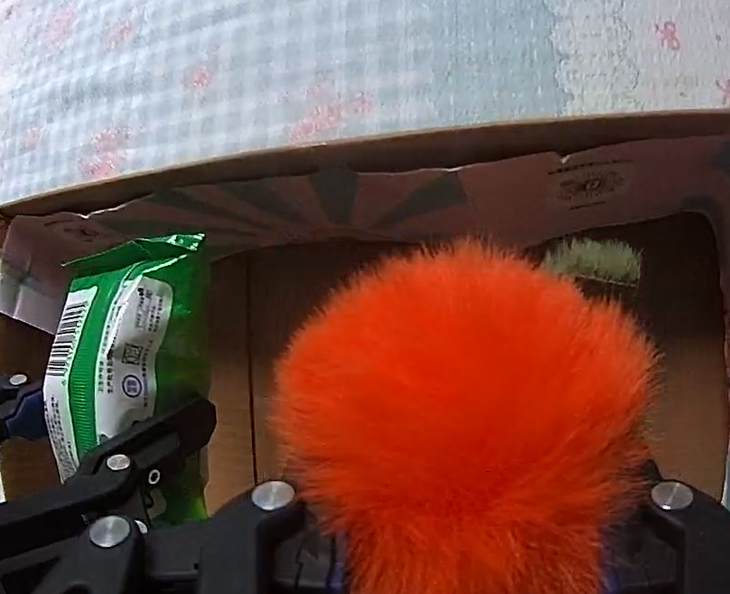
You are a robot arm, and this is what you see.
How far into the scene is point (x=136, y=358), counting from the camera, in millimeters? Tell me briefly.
Maybe 159 mm.
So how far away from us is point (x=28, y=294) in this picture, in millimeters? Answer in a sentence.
The depth is 231 mm.
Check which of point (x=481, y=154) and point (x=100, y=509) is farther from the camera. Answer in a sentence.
Point (x=481, y=154) is further away.
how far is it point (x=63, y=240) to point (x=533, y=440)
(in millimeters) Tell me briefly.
Approximately 248 mm.
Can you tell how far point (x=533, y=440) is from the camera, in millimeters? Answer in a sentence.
Its depth is about 78 mm.
